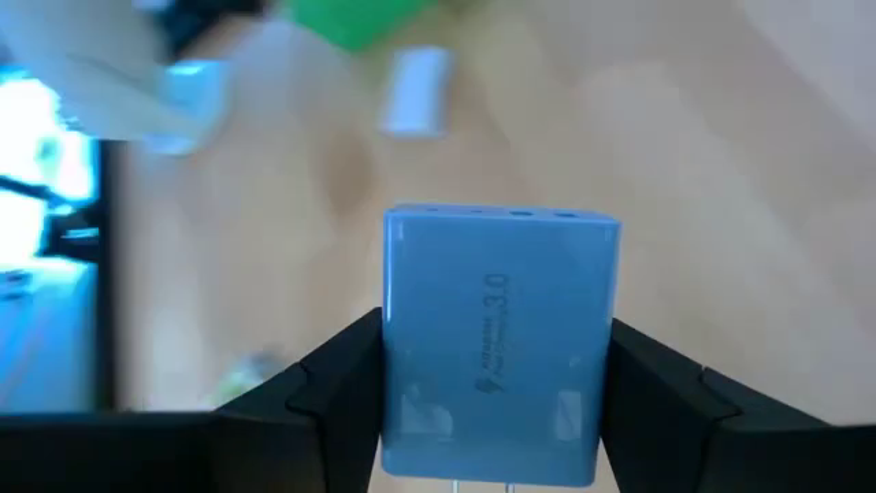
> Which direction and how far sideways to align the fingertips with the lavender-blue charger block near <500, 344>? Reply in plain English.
Seen from the wrist camera, the lavender-blue charger block near <500, 344> is offset from the fingertips by 1 mm right.
